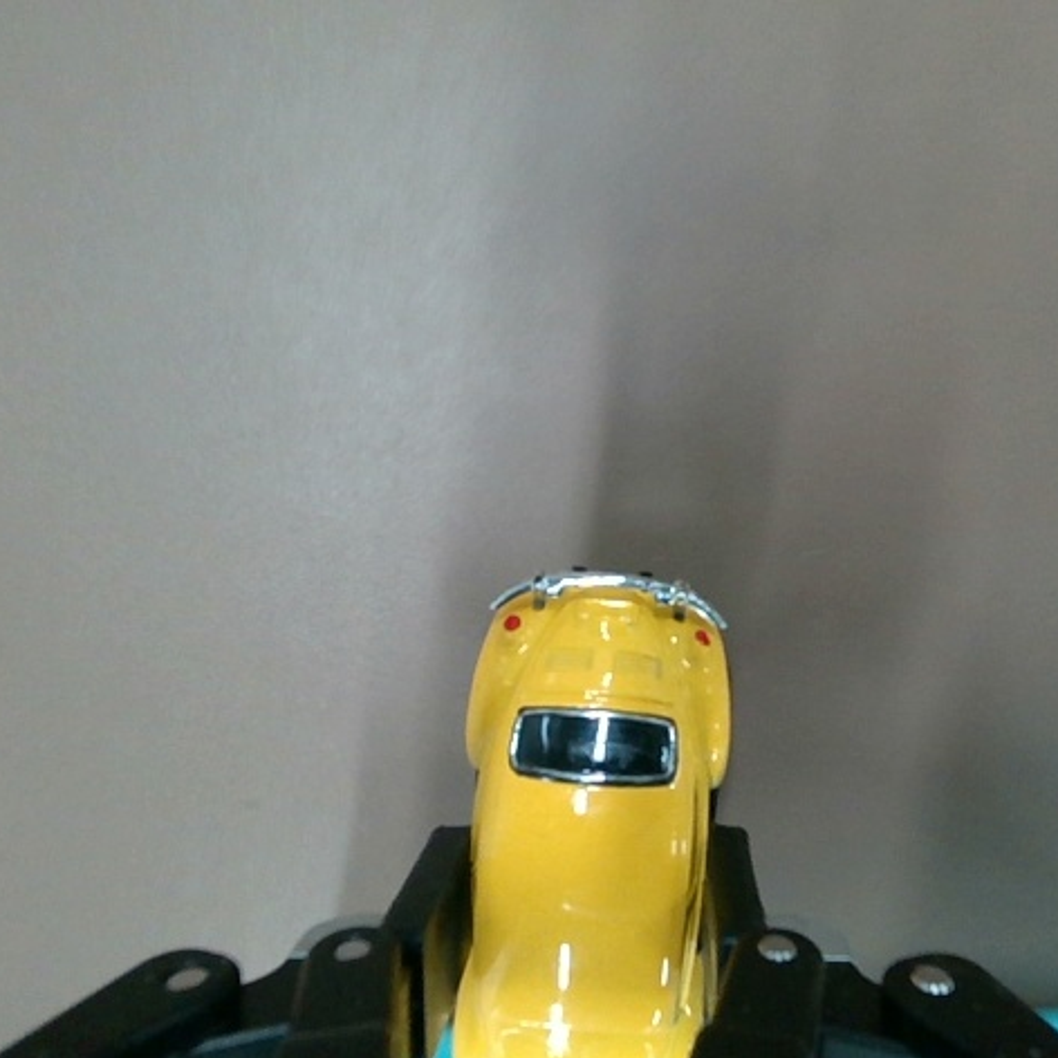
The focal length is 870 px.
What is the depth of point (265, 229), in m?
0.220
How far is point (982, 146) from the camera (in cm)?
23.4
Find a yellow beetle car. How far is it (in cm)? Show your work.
Position in the image: (597, 722)
Endpoints: (474, 820), (706, 830)
Size in the image = √((706 - 474)² + (830 - 820)²) = 232 px
True size ≈ 4.0 cm
Depth = focal length × true size / size in the image = 870 × 4.0 / 232 = 15.0 cm
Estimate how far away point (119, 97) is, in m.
0.211
